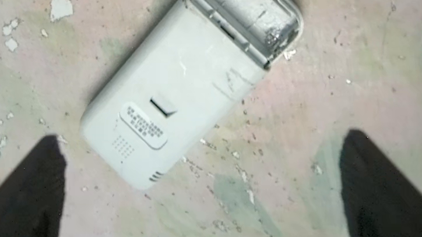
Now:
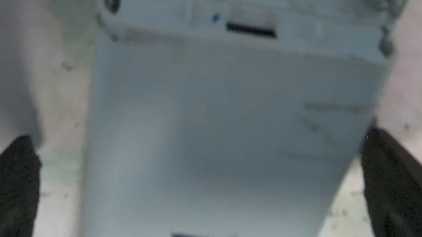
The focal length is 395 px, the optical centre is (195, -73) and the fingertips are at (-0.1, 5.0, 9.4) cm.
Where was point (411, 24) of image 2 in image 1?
[280, 73]
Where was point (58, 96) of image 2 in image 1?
[135, 19]
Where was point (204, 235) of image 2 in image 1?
[162, 106]
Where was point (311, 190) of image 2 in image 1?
[215, 107]
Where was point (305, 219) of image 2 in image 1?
[205, 119]
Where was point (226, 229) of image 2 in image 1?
[174, 107]
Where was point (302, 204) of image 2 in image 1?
[208, 112]
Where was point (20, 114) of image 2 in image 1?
[115, 17]
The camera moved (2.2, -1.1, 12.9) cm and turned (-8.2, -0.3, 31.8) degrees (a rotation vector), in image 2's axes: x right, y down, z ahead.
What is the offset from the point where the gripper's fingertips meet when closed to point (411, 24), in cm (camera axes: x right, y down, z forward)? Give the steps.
Match in image 1: (280, 73)
Lens distortion: small, but non-square pixels can throw off triangulation
Estimated depth ≈ 8.4 cm
Right of the camera ≈ 4.6 cm
Down from the camera ≈ 1.9 cm
From the fingertips = (right, down, depth) − fingertips = (4.6, 1.9, 8.4) − (-0.1, 5.0, 9.4) = (4.7, -3.1, -1.0) cm
Is that point where the fingertips would close? no
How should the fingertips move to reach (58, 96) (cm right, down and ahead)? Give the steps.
Match in image 1: (135, 19)
Lens distortion: small
Corrected for the turn = (135, 19) rotated by (8.2, 0.3, -31.8) degrees = (179, -20)
Shift in x = 179 − 58 = 121 px
Pixels from centre = 179 − 195 = -16 px
Depth = (focal length × move right − pixels from centre × move ahead) / shift = (395 × 2.2 − (-16) × 12.9) / 121 = (869 − (-206.4)) / 121 = 1075.4 / 121 = 8.9 cm
Right of the camera ≈ -3.1 cm
Down from the camera ≈ 3.6 cm
From the fingertips = (right, down, depth) − fingertips = (-3.1, 3.6, 8.9) − (-0.1, 5.0, 9.4) = (-3.0, -1.4, -0.5) cm
Is that point where the fingertips would close? maybe
